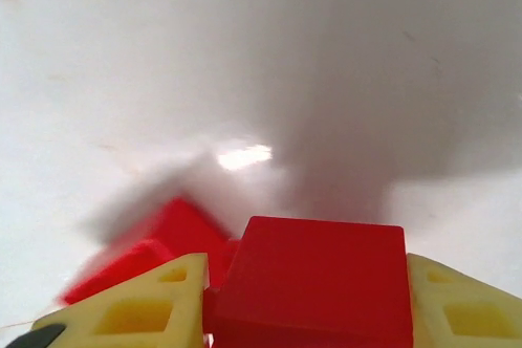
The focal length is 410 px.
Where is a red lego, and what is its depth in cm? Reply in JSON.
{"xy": [311, 304], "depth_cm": 7.1}
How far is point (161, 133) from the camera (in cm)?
12.1
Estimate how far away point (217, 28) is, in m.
0.104
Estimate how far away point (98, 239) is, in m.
0.146
